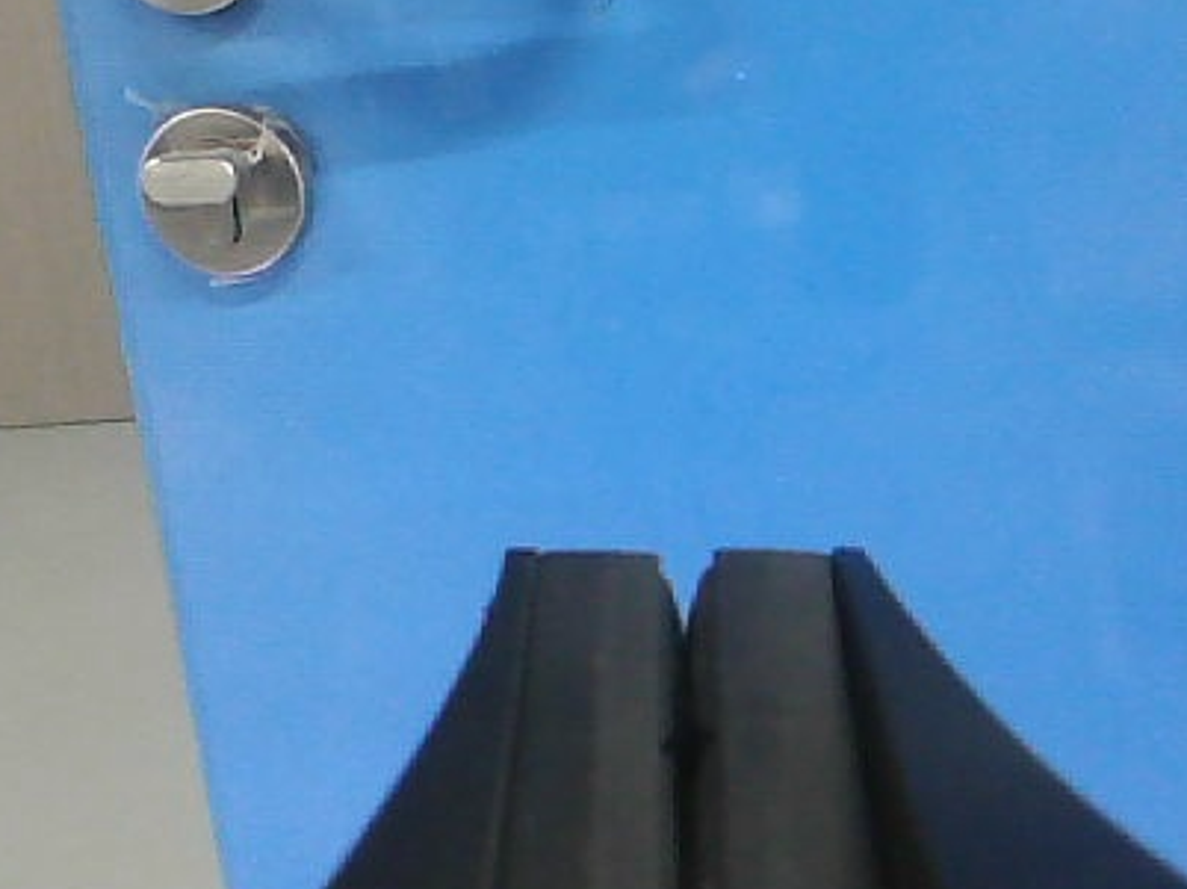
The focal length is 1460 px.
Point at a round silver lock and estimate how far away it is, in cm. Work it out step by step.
Position in the image: (225, 169)
Endpoints: (224, 107), (224, 279)
Apparent span = 279 - 107 = 172 px
Physical span ≈ 5.3 cm
Depth = focal length · physical span / apparent span = 1460 · 5.3 / 172 = 45.0 cm
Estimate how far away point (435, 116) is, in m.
0.44
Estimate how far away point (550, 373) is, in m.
0.46
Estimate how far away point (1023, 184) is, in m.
0.44
